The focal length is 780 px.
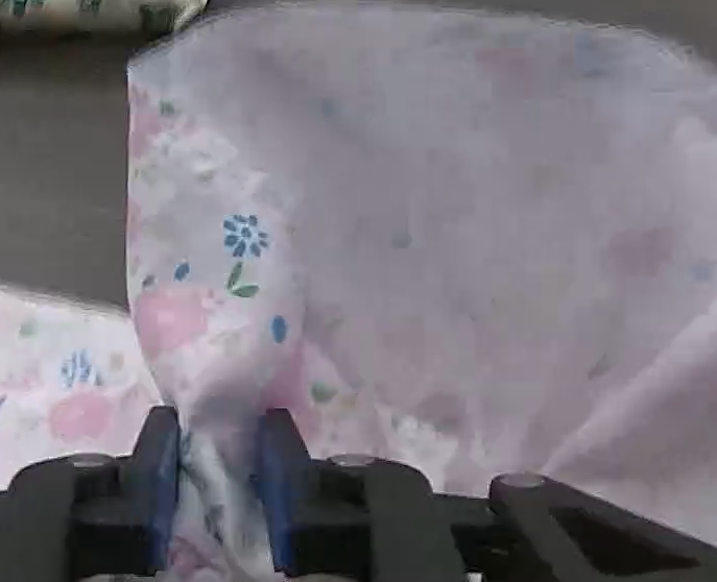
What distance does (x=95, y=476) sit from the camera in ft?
0.301

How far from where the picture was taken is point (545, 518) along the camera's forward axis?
0.085m

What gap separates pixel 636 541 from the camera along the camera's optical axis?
8.0 cm

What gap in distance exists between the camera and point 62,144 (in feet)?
1.057

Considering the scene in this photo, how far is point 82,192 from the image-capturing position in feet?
0.953

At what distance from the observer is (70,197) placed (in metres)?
0.288

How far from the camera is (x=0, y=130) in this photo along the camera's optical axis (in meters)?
0.333

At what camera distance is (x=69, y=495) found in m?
0.083

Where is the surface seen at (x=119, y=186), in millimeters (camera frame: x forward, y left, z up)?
(295, 94, 41)

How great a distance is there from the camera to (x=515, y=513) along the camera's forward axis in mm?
86

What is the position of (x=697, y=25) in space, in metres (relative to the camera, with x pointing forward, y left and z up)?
(0.489, -0.246, 0.179)

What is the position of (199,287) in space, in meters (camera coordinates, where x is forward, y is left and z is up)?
(0.141, 0.029, 0.001)
